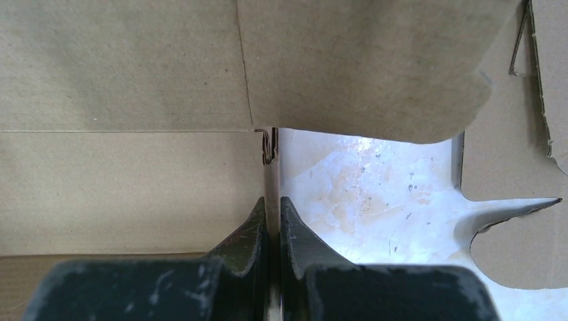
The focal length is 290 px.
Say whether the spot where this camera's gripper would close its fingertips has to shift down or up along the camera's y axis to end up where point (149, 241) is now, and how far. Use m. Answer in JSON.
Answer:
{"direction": "down", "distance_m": 0.025}

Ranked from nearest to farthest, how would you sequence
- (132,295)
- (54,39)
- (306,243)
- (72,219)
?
(132,295) → (306,243) → (54,39) → (72,219)

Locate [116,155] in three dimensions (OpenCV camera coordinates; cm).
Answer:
(-8.4, -0.4, 14.5)

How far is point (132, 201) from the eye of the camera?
155 millimetres

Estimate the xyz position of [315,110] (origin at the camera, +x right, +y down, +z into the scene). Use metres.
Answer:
(0.014, -0.024, 0.134)

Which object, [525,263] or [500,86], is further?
[525,263]

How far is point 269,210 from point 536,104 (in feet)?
0.44

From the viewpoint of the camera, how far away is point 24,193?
0.504ft

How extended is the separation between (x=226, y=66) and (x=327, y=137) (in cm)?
5.9

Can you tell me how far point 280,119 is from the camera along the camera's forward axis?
5.43 inches

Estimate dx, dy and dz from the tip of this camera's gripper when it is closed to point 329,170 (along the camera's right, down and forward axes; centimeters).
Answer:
(2.8, -1.6, 0.4)

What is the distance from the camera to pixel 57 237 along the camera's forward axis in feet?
0.54

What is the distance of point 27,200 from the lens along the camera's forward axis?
15.5 centimetres

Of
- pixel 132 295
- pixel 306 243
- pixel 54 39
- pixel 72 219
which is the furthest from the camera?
pixel 72 219

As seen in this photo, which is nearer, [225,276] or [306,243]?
[225,276]

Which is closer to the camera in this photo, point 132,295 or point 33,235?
point 132,295

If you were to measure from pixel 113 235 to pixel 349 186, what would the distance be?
136 mm

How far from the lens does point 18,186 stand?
0.499 feet

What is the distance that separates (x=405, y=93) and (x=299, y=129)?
1.96 inches

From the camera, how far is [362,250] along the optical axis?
172mm

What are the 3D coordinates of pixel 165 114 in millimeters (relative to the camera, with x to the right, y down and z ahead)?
(-56, -23, 135)

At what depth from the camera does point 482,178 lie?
0.15m

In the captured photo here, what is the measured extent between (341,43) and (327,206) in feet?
0.28

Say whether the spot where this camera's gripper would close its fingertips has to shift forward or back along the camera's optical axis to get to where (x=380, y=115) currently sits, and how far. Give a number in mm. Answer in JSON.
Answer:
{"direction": "back", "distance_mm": 19}

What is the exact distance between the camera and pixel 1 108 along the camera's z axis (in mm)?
133

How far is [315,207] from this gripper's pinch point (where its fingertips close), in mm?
25

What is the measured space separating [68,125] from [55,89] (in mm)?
17
